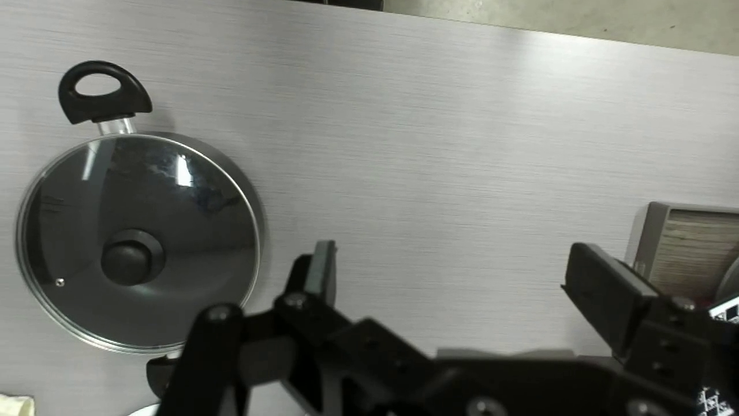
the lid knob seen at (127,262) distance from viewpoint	15.7 in.
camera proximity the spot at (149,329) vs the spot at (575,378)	The spot at (575,378).
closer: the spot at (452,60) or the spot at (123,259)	The spot at (123,259).
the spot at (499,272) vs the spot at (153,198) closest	The spot at (153,198).
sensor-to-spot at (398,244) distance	23.9 in.
